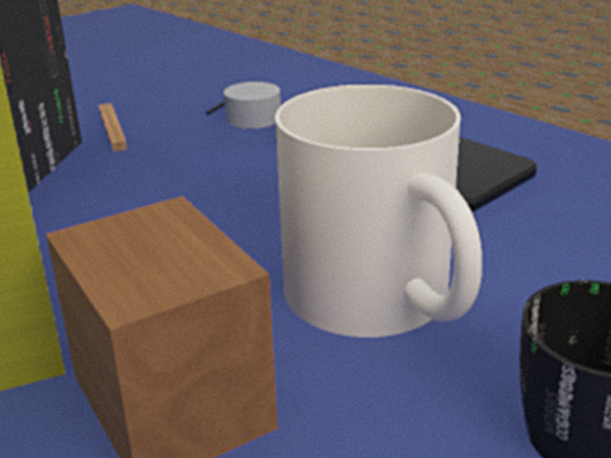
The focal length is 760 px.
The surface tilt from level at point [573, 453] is 78 degrees.
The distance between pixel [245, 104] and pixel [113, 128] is 3.6 inches.
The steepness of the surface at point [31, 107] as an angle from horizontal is 90 degrees.
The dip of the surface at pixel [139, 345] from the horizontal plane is 90 degrees.
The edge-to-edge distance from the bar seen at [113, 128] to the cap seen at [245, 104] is 2.9 inches.
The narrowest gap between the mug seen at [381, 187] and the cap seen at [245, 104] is 6.9 inches.
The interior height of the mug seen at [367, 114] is 3.3 inches.
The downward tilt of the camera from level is 29 degrees.
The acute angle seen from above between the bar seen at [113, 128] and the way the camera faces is 19 degrees.
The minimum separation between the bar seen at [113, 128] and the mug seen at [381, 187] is 7.4 inches.
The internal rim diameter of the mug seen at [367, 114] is 2.9 inches.
